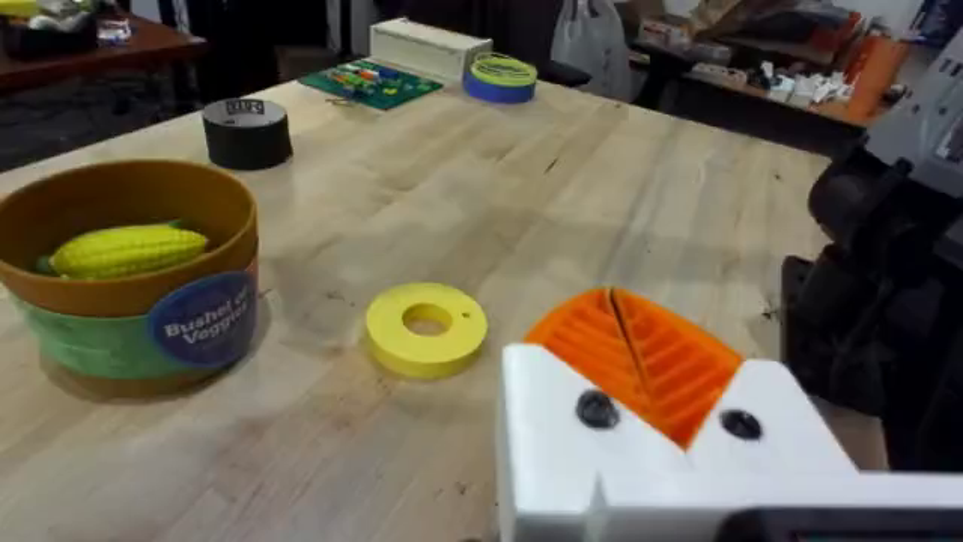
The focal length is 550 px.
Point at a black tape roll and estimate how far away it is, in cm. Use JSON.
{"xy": [246, 122], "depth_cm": 56.9}
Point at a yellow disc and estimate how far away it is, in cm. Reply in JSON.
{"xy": [423, 356], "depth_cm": 37.2}
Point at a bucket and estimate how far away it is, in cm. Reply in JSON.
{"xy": [158, 324], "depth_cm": 29.4}
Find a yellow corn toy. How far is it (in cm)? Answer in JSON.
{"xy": [112, 253], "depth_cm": 33.4}
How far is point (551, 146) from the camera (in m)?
0.74
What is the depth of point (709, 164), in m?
0.76
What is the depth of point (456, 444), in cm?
33.6
